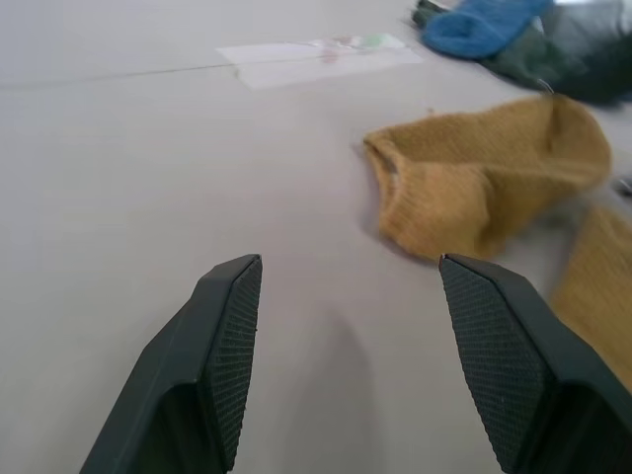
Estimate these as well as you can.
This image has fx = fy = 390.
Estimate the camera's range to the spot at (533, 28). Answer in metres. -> 0.359 metres
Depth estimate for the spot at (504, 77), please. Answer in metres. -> 0.346 metres
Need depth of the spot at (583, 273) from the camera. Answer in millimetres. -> 164 millimetres
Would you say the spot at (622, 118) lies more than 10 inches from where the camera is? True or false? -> true
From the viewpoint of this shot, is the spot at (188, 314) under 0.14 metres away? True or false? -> true
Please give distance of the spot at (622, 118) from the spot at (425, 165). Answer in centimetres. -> 28.5 centimetres
